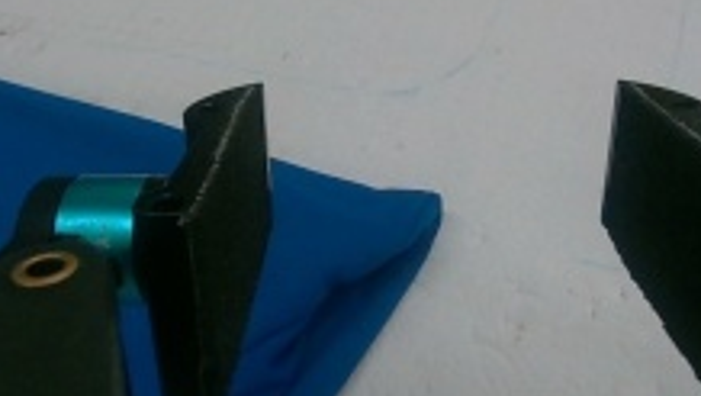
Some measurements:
Along the viewing direction, how far away is the surface at [159, 88]? In mm, please. Leave out the unit. 287
quick q: the surface at [229, 181] under 60 mm from the cam? (Y/N) N
Pick the farther one: the surface at [336, 75] or the surface at [512, 339]. surface at [336, 75]
What's the camera's distance to the surface at [75, 98]? In mm, please. Leave out the unit. 292
Based on this photo, what's the distance between the surface at [352, 104] and the surface at [336, 75]? In mm, please. Leave out the unit. 20
Between the surface at [300, 230] and the surface at [352, 104], which is nearer the lens? surface at [300, 230]
